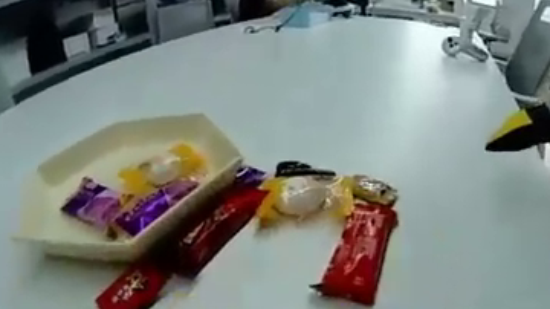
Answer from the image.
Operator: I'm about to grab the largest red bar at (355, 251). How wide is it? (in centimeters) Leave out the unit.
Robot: 2.9
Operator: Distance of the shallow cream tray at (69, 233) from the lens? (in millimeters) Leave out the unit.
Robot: 214
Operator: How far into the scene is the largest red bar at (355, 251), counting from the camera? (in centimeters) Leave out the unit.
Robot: 18.1
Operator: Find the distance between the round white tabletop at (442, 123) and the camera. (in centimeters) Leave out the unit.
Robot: 36.5
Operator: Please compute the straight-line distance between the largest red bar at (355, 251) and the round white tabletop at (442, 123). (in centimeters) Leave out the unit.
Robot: 26.2
